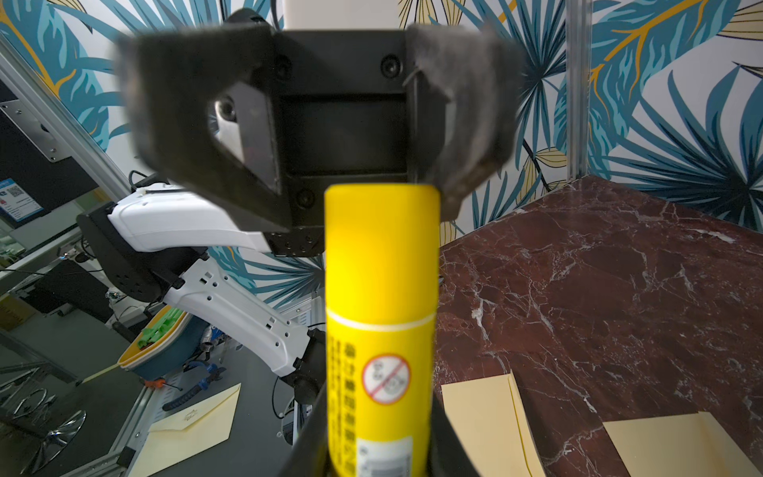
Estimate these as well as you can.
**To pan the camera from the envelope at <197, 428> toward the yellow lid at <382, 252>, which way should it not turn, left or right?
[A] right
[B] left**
[B]

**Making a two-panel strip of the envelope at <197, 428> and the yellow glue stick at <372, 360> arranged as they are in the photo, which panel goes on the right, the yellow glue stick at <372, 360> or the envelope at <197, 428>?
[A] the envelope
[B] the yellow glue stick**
[B]

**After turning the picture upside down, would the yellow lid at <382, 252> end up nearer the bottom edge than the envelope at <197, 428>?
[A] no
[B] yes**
[B]

